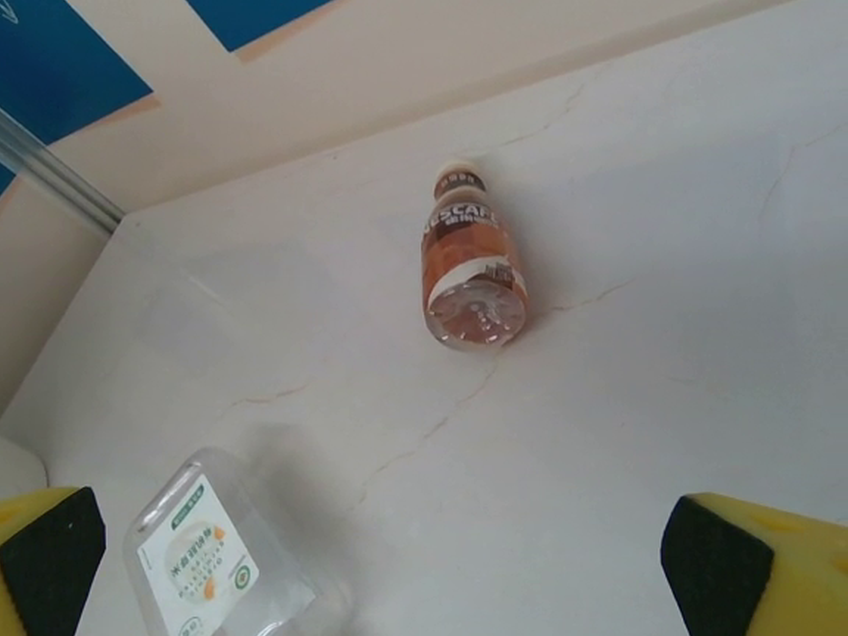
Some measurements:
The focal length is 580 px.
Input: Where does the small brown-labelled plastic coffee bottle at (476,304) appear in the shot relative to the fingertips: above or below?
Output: Above.
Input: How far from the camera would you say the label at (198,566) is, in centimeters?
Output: 31.3 cm.
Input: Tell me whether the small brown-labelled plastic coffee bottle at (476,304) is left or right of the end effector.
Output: Right.
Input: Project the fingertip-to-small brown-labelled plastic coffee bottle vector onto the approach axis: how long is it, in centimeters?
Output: 21.3 cm.
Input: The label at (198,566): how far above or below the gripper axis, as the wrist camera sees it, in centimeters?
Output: 19.2 cm down.
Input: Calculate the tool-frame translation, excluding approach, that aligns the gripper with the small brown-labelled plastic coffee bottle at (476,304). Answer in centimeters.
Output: 5.2 cm right, 6.5 cm down.
